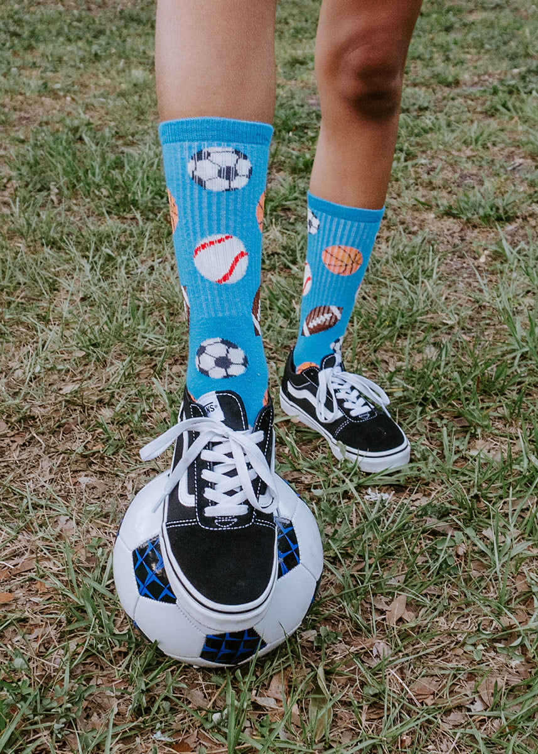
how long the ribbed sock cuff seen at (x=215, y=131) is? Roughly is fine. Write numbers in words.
ten centimetres
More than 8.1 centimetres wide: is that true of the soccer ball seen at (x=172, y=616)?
yes
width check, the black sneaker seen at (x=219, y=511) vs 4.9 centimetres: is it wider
yes
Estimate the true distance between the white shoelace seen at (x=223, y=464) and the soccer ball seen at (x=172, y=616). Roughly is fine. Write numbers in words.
fifteen centimetres
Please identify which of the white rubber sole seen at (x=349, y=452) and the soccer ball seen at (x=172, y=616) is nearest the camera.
the soccer ball
